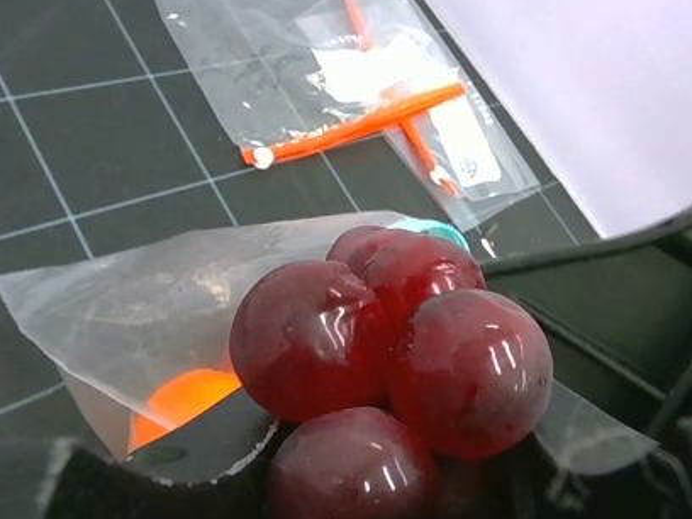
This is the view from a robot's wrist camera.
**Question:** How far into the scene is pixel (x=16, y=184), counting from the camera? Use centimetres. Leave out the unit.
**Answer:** 47

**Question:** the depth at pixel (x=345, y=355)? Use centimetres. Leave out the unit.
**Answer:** 8

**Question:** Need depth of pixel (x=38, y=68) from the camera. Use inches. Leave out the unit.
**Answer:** 21

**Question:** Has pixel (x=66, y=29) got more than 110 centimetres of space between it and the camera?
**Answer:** no

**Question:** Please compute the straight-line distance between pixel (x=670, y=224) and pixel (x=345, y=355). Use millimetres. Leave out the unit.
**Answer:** 111

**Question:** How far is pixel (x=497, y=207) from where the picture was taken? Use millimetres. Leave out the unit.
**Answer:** 625

